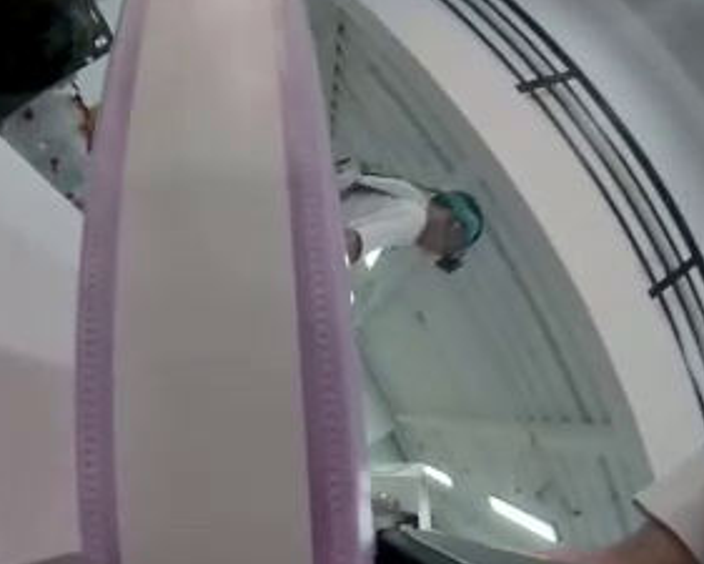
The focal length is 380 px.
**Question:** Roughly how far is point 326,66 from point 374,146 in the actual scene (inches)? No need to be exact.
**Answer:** 38 in

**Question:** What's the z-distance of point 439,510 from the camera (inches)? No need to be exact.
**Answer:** 239 in

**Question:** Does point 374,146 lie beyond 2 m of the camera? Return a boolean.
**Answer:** true

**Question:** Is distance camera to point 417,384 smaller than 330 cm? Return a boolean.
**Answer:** false

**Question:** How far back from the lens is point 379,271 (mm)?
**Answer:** 5218 mm

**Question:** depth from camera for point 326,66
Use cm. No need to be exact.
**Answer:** 374 cm

